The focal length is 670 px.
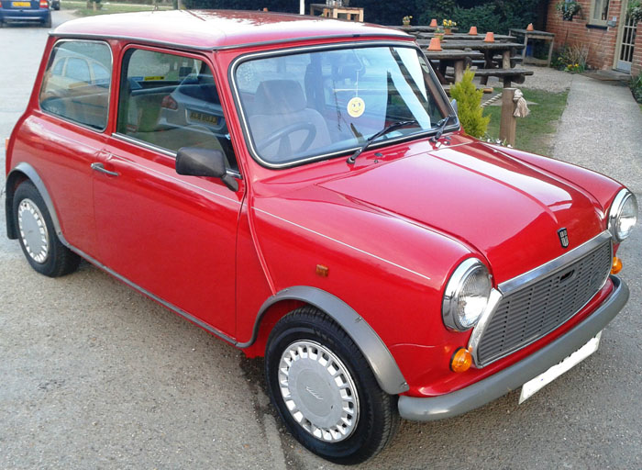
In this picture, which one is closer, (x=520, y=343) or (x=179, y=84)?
(x=520, y=343)

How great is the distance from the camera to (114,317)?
14.9 feet

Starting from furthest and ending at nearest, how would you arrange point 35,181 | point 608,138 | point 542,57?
1. point 542,57
2. point 608,138
3. point 35,181

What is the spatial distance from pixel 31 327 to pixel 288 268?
88.9 inches

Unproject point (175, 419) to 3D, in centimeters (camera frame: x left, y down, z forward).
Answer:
(75, 95, 346)

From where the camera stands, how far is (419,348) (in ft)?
8.80

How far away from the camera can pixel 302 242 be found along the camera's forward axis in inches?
117

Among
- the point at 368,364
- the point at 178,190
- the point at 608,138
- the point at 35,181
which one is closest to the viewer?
the point at 368,364

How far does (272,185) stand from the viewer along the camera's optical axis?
3.23 meters

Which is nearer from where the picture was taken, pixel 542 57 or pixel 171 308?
pixel 171 308

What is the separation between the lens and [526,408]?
3.52 metres

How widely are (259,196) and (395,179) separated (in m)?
0.68

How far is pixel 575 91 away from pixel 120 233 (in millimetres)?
12002

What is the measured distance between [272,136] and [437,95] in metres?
1.33

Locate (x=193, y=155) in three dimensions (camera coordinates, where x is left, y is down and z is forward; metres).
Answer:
(0.60, -0.37, 3.12)

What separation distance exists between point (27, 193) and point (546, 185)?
141 inches

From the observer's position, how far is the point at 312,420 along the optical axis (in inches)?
123

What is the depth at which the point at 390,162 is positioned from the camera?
3.51 metres

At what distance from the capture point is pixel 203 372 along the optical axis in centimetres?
389

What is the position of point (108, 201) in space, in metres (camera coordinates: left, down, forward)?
(1.27, -0.20, 4.02)

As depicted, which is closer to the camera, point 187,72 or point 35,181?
point 187,72

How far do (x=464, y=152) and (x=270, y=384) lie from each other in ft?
5.48

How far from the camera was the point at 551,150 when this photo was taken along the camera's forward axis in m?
8.88
